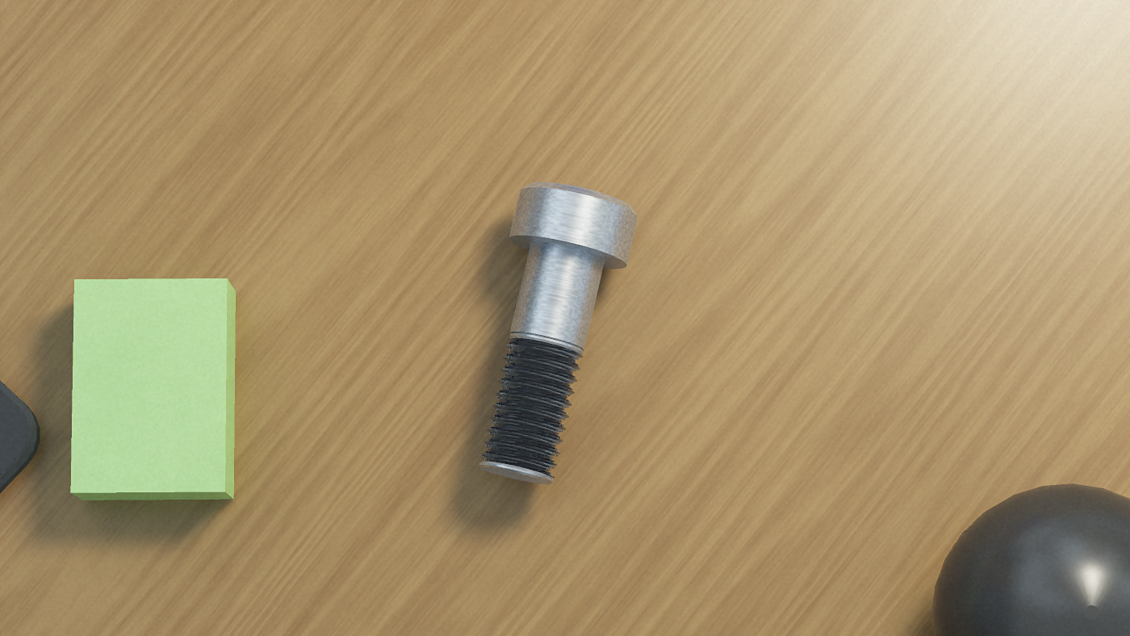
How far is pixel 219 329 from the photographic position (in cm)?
77.9

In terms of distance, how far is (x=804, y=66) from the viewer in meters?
0.81

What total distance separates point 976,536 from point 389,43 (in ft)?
0.67

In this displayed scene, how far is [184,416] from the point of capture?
775mm

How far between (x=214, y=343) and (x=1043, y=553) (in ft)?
0.70

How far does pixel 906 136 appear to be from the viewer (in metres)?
0.81

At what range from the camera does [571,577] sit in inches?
31.11

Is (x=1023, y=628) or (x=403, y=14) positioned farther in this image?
(x=403, y=14)

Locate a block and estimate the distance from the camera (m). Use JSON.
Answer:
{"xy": [153, 389], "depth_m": 0.776}

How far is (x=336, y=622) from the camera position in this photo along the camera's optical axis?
78.8cm

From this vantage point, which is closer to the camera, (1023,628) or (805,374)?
(1023,628)

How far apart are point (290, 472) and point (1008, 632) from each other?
19.1cm

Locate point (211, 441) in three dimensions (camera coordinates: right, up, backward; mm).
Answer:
(-89, -31, -774)

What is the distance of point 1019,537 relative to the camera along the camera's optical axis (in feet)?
2.41

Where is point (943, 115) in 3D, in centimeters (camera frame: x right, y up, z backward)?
(9.9, 5.3, -80.8)

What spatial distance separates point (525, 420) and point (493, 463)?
0.01m

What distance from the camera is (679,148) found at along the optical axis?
80.7cm
